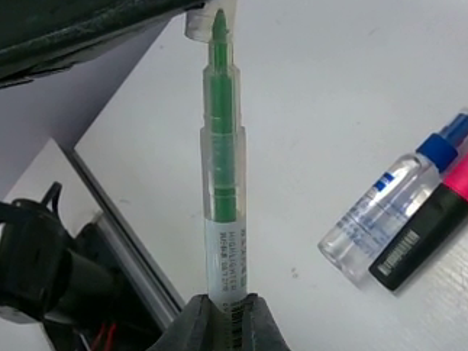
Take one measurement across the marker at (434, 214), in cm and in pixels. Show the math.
Physical span ≈ 2.5 cm
Edges: (423, 204), (453, 231)
Apparent span = √((453 − 423)² + (231 − 204)²) = 40 px
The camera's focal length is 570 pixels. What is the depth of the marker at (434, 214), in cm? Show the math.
Depth = focal length × physical span ÷ apparent span = 570 × 2.5 ÷ 40 = 35.6 cm
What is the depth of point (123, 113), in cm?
65.9
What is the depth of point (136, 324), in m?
0.488
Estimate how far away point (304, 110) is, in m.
0.479
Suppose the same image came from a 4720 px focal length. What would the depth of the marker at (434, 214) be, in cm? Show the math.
Depth = focal length × physical span ÷ apparent span = 4720 × 2.5 ÷ 40 = 295.0 cm
